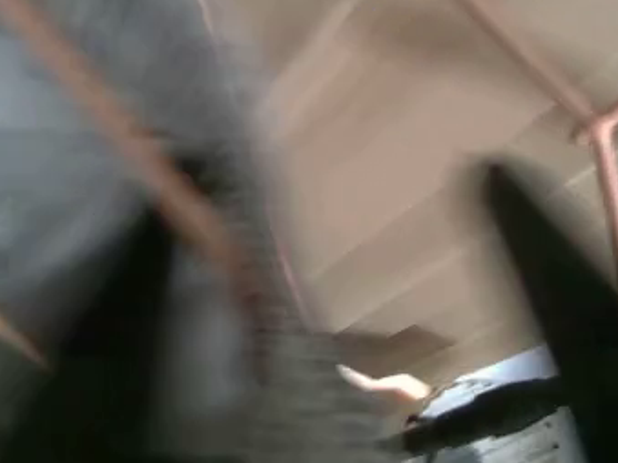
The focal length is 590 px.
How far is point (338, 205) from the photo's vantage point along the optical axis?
1.968 feet

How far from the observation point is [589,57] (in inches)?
17.85

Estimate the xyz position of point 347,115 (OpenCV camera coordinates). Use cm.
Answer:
(3.1, -9.2, 46.7)

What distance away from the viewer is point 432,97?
46.5 centimetres

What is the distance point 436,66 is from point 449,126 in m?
0.089

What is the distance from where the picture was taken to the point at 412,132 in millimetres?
506

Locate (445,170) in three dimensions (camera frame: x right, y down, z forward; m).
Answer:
(0.134, -0.060, 0.580)

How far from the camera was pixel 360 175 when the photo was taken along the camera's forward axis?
1.829 feet

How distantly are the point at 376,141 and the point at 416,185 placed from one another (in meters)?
0.101

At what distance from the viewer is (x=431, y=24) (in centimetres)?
38.5

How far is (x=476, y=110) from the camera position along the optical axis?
0.492 m

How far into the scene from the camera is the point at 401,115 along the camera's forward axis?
48.0 cm

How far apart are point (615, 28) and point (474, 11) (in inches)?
4.83

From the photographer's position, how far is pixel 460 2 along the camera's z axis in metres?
0.369

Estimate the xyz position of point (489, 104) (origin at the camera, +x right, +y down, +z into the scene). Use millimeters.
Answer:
(149, -105, 487)
